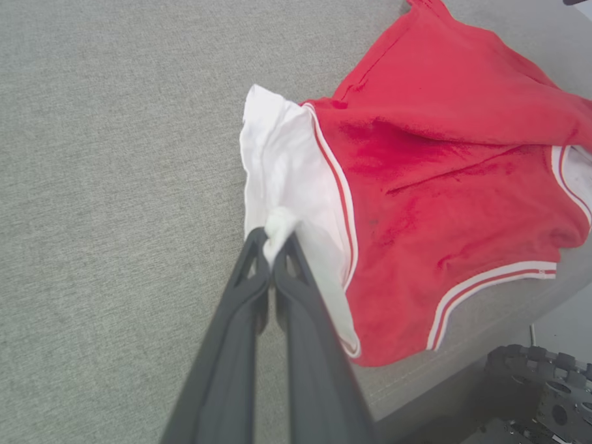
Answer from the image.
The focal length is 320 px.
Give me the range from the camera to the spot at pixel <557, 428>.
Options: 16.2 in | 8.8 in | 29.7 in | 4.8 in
16.2 in
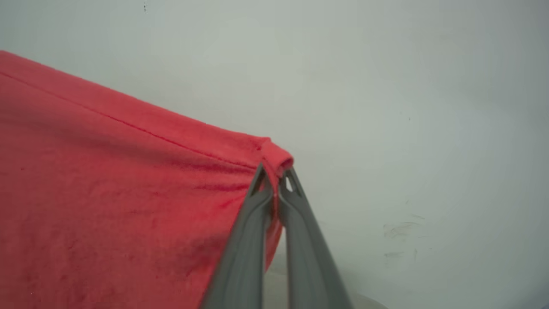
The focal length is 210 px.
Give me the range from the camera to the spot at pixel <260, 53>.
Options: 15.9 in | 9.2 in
15.9 in
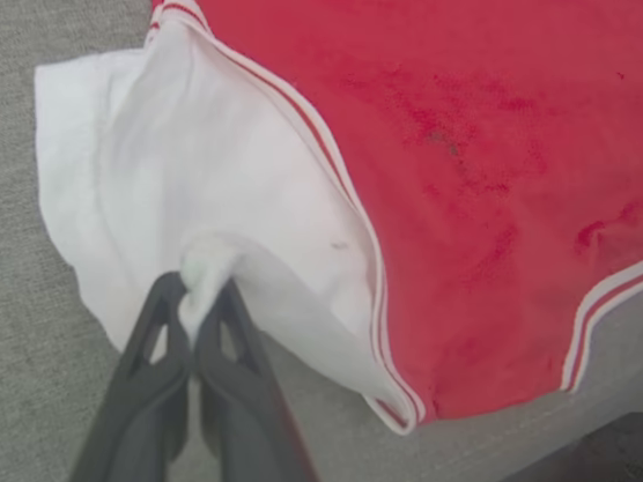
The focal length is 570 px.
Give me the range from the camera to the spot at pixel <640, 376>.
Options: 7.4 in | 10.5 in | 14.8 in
10.5 in
